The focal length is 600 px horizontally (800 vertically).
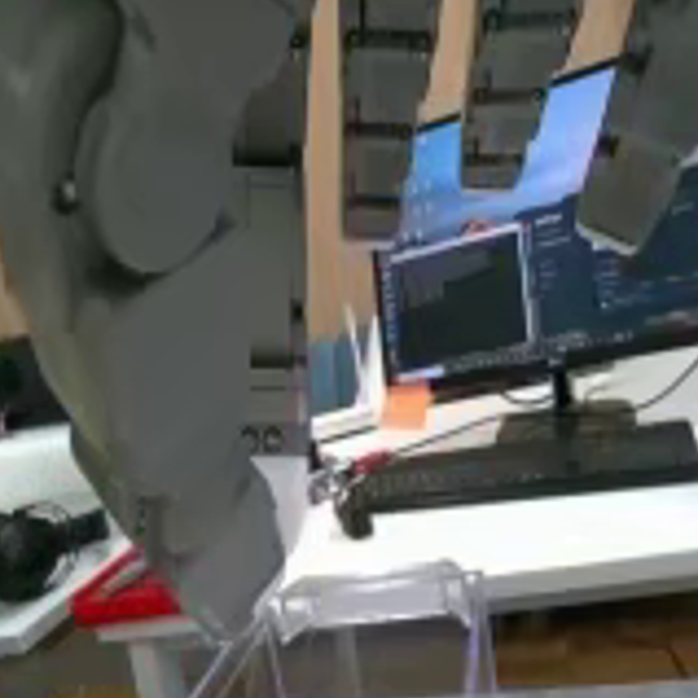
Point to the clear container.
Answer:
[384,612]

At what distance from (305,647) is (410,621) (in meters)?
0.051

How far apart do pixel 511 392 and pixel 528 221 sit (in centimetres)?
32.8

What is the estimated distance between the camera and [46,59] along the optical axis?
5.9cm

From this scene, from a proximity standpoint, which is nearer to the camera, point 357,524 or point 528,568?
point 528,568

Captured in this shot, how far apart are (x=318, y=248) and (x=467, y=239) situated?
1.658 metres

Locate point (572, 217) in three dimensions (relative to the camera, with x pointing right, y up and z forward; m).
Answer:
(0.318, 0.140, 0.856)

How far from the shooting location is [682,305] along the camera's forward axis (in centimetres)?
79.5

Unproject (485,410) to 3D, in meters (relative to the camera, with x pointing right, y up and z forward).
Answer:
(0.248, -0.085, 1.087)

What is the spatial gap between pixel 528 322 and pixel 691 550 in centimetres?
40.9

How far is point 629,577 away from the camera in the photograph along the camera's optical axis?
511 millimetres

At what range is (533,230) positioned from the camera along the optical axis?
34.55 inches

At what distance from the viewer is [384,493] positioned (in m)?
0.772

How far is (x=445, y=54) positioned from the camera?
7.790 feet

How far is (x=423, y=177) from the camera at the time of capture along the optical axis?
0.948 meters

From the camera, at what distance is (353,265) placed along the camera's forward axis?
2502 mm

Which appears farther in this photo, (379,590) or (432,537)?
(432,537)

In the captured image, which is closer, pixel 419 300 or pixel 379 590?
pixel 379 590
